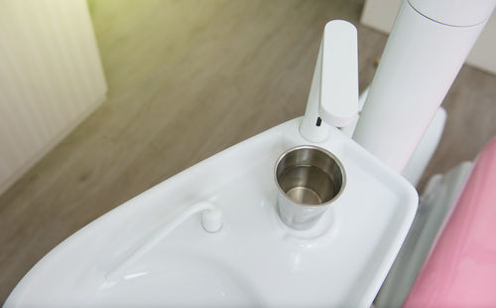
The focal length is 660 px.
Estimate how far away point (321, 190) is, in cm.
66.2
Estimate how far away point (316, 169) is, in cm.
65.7
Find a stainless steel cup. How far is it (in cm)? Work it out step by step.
Location: (308, 185)
Edge pixels: (294, 228), (318, 147)
Size in pixels = √((318 - 294)² + (228 - 147)²) = 84 px
True size ≈ 8.4 cm
Distance = focal length · true size / size in pixels = 660 · 8.4 / 84 = 66.0 cm
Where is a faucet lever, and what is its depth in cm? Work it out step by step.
Location: (332, 82)
Edge pixels: (320, 141), (345, 21)
Size in pixels = √((345 - 320)² + (141 - 21)²) = 123 px
True size ≈ 10.9 cm
Distance = focal length · true size / size in pixels = 660 · 10.9 / 123 = 58.5 cm
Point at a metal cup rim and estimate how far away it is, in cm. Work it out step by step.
Location: (317, 149)
Edge pixels: (275, 164), (346, 183)
Size in pixels = √((346 - 275)² + (183 - 164)²) = 73 px
True size ≈ 7.0 cm
Distance = focal length · true size / size in pixels = 660 · 7.0 / 73 = 63.3 cm
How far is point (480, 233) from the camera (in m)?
0.80
